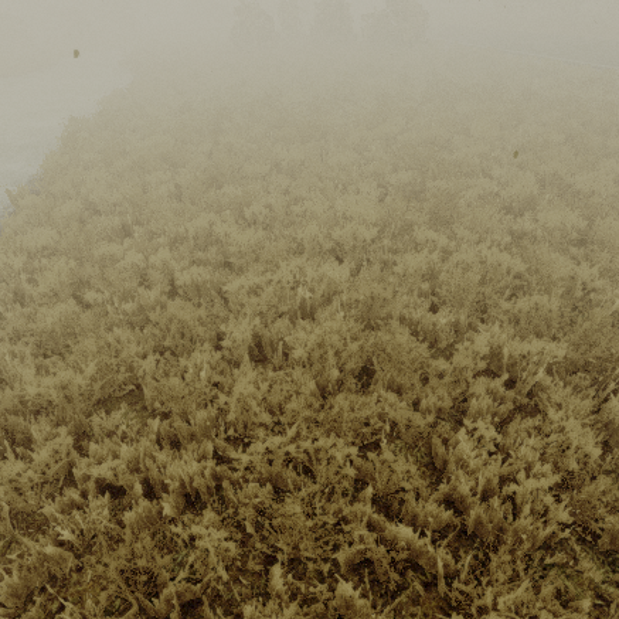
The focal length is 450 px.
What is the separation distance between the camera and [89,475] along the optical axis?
3556mm

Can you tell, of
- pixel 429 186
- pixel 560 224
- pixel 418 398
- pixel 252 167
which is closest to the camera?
pixel 418 398

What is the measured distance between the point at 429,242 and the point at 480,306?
1.14 m

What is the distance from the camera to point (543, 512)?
11.3 ft

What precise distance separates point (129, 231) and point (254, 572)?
6.21 meters

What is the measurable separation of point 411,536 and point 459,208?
557 cm

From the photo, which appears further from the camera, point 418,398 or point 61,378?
point 418,398

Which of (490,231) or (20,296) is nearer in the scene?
(20,296)

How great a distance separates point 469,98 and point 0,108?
1836cm

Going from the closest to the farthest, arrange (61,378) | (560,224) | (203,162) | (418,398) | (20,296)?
(61,378), (418,398), (20,296), (560,224), (203,162)

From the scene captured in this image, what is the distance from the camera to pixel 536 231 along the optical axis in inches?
292

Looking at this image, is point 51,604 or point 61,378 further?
point 61,378

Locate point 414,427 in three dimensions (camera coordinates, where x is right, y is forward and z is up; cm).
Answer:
(95, 430, -110)

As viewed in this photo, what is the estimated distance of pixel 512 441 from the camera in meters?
3.90

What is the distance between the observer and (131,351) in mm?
4666

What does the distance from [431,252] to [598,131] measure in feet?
25.8

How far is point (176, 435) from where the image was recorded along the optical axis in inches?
164

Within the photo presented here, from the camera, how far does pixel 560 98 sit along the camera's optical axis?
48.5 feet

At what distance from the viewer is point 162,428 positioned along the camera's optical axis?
13.1 feet

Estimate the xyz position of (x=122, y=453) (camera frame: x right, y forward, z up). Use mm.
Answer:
(-1544, 3548, -1193)

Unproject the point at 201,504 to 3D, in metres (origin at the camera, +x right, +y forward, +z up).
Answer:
(-0.89, 3.60, -1.61)
